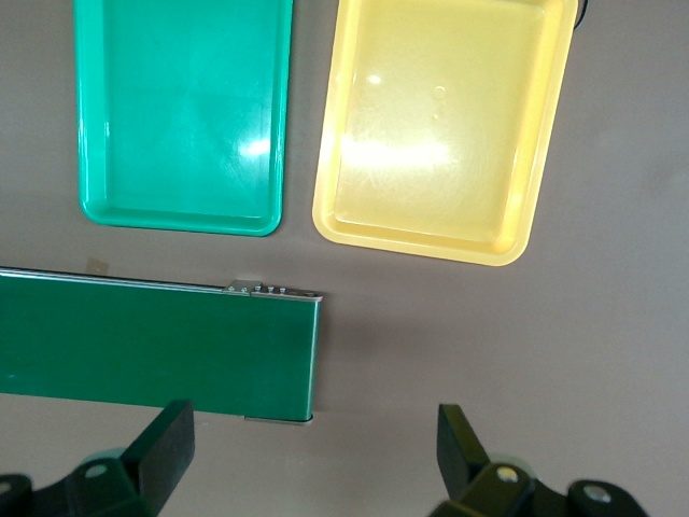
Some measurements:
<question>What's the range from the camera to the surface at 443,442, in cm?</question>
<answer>14.0</answer>
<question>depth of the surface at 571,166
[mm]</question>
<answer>515</answer>
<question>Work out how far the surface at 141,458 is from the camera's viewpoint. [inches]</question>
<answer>4.5</answer>
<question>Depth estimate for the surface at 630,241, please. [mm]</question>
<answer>528</answer>
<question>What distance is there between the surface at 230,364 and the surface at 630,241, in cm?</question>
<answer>52.3</answer>
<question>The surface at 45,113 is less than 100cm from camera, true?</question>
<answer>yes</answer>
